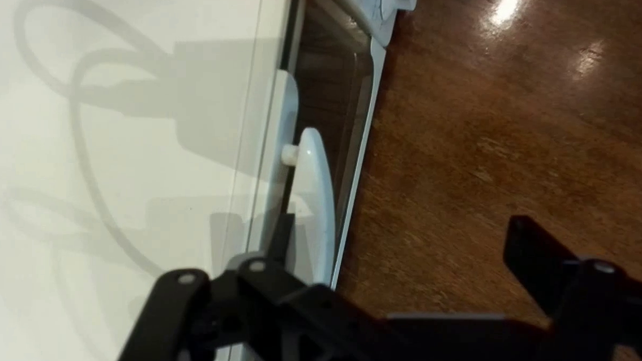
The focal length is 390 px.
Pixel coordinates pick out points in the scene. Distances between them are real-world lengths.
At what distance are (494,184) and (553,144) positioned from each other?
2.14 inches

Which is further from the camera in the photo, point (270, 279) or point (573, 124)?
point (573, 124)

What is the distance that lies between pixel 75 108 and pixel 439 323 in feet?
0.662

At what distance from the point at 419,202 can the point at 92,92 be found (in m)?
0.264

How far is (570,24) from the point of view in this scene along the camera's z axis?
30.0 cm

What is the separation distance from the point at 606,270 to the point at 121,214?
208 mm

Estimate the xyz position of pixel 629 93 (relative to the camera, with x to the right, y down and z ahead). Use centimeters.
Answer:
(23.2, -6.5, 29.3)

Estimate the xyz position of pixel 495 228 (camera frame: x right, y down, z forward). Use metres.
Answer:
(0.150, 0.041, 0.336)

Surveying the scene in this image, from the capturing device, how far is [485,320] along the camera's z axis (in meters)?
0.095

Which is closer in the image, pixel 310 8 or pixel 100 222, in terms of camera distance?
pixel 310 8

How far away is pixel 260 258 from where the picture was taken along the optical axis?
118mm

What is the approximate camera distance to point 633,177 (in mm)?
299

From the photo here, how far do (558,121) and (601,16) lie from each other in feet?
0.265

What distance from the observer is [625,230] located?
305 millimetres

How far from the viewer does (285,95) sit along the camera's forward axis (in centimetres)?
17.1

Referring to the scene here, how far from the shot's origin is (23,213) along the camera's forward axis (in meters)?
0.228

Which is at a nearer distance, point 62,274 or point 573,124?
point 62,274

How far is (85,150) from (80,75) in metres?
0.038

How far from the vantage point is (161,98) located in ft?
0.606

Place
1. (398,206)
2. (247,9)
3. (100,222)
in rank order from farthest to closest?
(398,206), (100,222), (247,9)

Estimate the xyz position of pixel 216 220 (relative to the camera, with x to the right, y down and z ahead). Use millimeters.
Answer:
(-49, 19, 184)

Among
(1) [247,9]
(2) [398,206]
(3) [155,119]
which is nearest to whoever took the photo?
(1) [247,9]

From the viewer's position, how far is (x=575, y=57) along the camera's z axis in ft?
0.988
